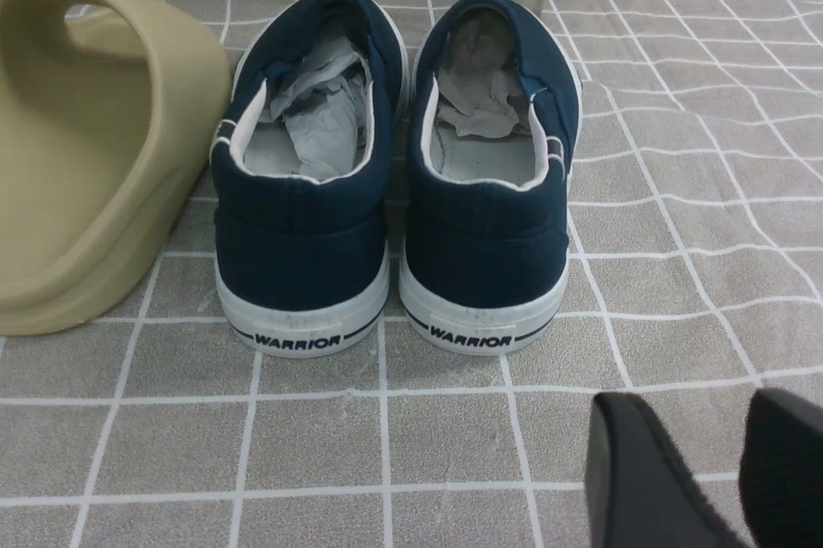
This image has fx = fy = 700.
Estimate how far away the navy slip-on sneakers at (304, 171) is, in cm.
24.5
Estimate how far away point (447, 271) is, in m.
0.258
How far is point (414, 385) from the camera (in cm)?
27.0
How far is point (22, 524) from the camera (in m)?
0.221
